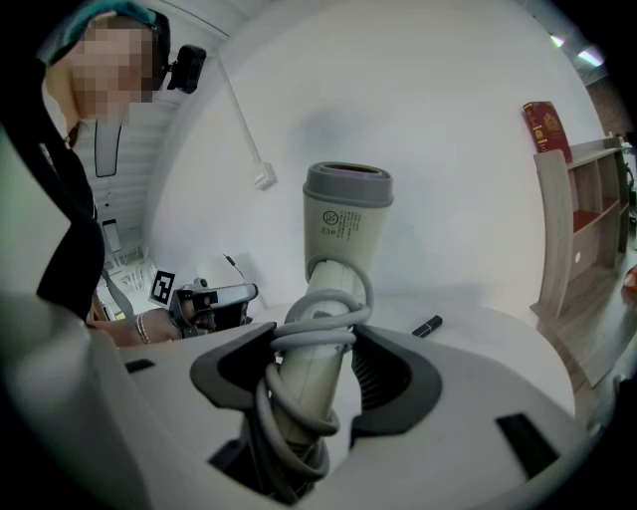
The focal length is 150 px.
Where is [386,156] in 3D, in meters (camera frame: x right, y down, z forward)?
(0.215, -0.296, 0.397)

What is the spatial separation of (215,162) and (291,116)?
51.0 centimetres

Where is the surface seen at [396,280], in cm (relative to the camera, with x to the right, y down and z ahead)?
(28.5, 10.1, 50.0)

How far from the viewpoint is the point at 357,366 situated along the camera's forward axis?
0.289ft

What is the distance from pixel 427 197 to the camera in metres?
0.387

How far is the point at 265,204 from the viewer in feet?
2.038

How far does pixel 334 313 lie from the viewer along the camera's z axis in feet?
0.313

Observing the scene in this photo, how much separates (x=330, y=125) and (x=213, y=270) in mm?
738

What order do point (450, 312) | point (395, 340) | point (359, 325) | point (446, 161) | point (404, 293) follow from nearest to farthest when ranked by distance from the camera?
point (395, 340) < point (359, 325) < point (450, 312) < point (446, 161) < point (404, 293)

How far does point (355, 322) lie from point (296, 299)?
0.661m

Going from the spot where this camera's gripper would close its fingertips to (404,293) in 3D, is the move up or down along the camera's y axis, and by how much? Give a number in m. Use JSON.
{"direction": "down", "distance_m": 0.098}

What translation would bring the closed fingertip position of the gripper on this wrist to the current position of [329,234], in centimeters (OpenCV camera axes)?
(1.7, -6.7, 0.7)

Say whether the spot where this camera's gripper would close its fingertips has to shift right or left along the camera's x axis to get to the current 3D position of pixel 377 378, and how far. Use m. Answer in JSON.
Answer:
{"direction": "right", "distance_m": 0.041}

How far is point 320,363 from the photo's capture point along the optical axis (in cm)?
7.6

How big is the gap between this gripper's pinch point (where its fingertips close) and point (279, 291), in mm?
682

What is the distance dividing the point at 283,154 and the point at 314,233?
0.560 m

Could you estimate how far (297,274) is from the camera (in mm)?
666

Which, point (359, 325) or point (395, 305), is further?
point (395, 305)

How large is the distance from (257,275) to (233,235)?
10.11 inches

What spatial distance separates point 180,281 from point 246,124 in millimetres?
1849

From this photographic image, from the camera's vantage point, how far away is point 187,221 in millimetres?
950

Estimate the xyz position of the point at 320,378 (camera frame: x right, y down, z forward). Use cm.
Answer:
(0.2, 7.2, 7.2)

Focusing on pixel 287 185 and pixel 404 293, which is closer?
pixel 404 293

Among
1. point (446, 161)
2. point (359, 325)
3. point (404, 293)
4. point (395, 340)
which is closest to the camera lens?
point (395, 340)

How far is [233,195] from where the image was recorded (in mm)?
679

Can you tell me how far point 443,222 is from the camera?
387 mm

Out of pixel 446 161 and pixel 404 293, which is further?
pixel 404 293
